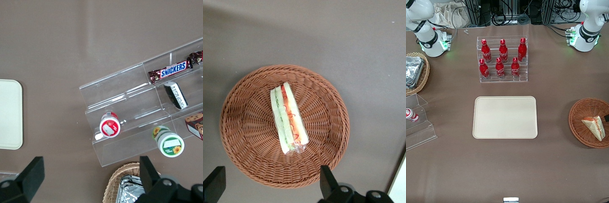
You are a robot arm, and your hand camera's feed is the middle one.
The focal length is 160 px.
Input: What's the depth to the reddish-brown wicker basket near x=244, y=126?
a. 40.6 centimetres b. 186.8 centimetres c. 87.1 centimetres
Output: a.
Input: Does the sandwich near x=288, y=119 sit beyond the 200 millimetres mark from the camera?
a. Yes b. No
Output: a.
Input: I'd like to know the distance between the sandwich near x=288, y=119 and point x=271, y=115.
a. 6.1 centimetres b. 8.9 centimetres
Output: b.
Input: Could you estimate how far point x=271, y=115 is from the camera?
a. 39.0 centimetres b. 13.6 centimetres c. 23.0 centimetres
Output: a.
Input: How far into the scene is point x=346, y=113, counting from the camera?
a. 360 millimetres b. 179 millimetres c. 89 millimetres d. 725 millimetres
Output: a.
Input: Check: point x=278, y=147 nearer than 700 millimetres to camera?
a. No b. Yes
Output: b.
